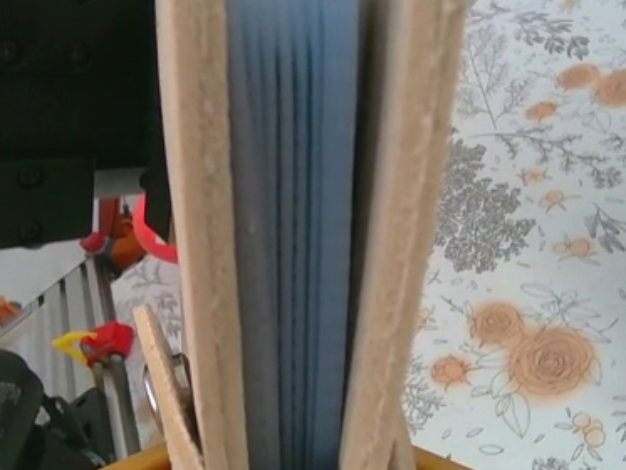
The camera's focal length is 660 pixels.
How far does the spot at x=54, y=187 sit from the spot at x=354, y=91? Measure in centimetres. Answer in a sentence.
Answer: The spot at x=354, y=91 and the spot at x=54, y=187 sit about 13.3 centimetres from each other.
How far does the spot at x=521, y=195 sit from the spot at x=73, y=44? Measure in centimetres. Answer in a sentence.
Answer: The spot at x=73, y=44 and the spot at x=521, y=195 sit about 35.8 centimetres from each other.
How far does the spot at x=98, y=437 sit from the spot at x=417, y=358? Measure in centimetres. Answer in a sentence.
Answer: The spot at x=417, y=358 and the spot at x=98, y=437 sit about 25.8 centimetres from each other.
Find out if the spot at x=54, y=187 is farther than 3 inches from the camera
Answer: yes
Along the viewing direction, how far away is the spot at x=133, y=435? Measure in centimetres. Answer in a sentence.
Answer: In this image, the depth of the spot at x=133, y=435 is roughly 49.1 centimetres.
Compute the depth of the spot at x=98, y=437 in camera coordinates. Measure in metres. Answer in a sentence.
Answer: The range from the camera to the spot at x=98, y=437 is 0.499 metres.
